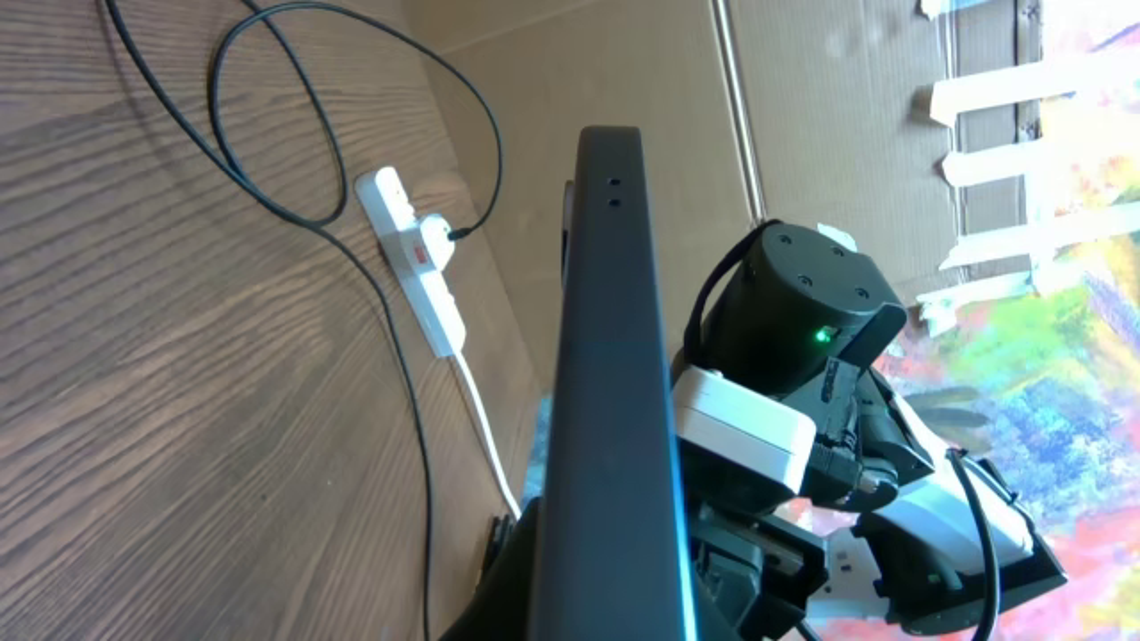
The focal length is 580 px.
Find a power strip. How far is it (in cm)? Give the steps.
Location: (417, 246)
Endpoints: (384, 168), (464, 342)
Size in the image = √((464 − 384)² + (342 − 168)²) = 192 px
True size ≈ 20.4 cm
Distance from the camera = focal length × true size / size in the image = 580 × 20.4 / 192 = 61.6 cm
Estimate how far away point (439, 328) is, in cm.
61.9
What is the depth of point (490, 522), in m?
0.66
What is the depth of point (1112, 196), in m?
0.91
